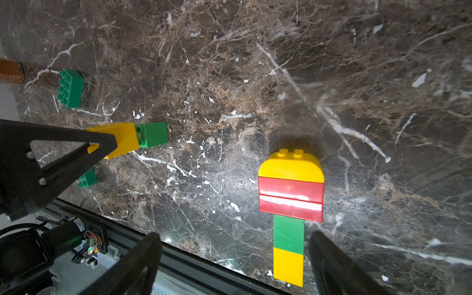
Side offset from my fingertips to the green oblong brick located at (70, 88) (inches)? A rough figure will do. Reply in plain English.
In the left-right direction, the green oblong brick located at (70, 88) is displaced from the claw by 13 inches to the left.
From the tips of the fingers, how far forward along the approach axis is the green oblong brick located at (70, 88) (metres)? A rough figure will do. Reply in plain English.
Moving straight along its axis, the tool tip reaches the level of the green oblong brick located at (70, 88) after 0.26 metres.
